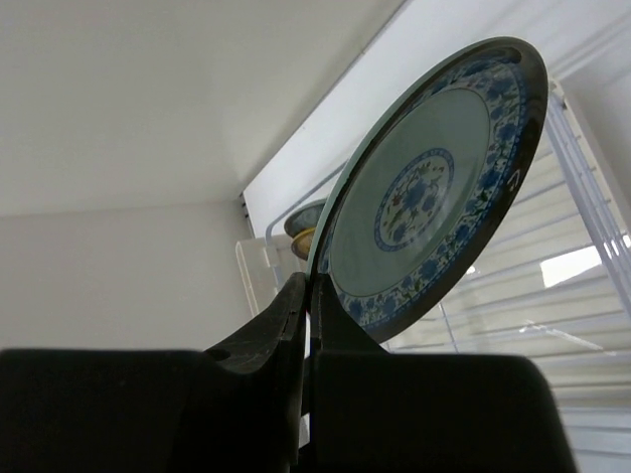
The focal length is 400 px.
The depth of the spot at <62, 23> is 393 millimetres.
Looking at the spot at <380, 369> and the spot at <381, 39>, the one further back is the spot at <381, 39>.
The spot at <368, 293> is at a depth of 199 millimetres.
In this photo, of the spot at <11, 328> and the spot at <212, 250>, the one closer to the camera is the spot at <11, 328>.
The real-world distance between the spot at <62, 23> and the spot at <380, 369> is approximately 495 millimetres.
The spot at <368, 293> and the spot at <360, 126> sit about 439 millimetres from each other.
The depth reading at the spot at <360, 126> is 590 millimetres.
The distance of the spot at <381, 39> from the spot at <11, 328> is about 765 millimetres.
